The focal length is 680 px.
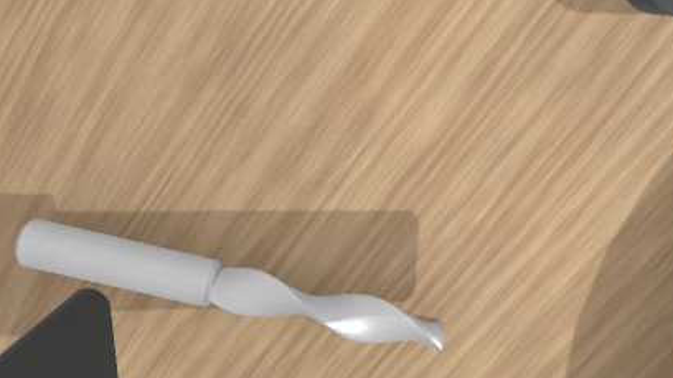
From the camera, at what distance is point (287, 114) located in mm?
161

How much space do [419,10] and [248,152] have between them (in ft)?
0.17

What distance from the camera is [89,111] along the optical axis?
16.6 cm

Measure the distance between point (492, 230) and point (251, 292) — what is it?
2.38 inches

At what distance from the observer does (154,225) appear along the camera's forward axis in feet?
0.57

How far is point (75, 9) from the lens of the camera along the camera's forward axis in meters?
0.16

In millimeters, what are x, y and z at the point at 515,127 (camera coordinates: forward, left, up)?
(156, -42, 14)

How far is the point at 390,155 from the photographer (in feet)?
0.53

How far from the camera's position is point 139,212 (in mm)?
172

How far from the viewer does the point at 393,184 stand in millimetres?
163

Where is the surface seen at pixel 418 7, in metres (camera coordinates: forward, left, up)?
(0.151, -0.018, 0.040)

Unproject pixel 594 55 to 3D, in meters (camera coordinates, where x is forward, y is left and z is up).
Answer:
(0.149, -0.058, 0.030)

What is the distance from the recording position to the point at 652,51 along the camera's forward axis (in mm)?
148

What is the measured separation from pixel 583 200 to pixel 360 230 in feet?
0.18

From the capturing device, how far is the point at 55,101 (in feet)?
0.55
